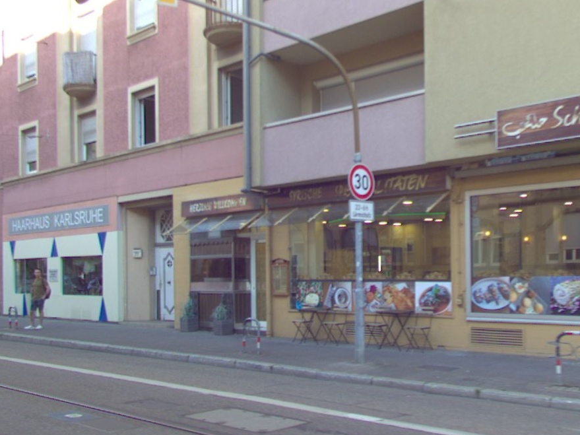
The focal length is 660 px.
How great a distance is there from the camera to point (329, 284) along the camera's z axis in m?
13.9

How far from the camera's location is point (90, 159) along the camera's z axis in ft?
68.6

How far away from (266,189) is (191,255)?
3.49m

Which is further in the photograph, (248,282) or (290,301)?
(248,282)

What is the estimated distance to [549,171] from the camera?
421 inches

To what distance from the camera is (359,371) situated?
33.2 feet

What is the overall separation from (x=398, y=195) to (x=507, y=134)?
2933mm

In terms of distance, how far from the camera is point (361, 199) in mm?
13301

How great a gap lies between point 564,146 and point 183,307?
10.7 m

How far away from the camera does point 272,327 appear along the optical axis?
15.0 meters

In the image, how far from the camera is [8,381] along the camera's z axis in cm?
989

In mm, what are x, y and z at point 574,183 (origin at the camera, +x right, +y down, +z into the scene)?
(4558, -531, 10363)

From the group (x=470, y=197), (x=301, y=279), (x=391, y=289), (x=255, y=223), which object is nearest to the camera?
(x=470, y=197)

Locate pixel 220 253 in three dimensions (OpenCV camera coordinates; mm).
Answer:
(-1712, 881, 16525)

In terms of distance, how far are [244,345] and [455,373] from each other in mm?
5634

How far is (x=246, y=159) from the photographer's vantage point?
48.6 feet

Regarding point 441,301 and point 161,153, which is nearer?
point 441,301

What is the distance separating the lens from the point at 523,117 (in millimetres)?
10044

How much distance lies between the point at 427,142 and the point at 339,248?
7.39m

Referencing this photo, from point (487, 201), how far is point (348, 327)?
3.80 meters

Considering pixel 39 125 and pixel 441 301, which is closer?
pixel 441 301

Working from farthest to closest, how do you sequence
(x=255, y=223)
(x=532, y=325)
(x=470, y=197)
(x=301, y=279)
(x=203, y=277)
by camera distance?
1. (x=203, y=277)
2. (x=255, y=223)
3. (x=301, y=279)
4. (x=470, y=197)
5. (x=532, y=325)

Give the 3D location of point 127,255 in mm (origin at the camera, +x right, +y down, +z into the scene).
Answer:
(-4841, 1113, 19915)
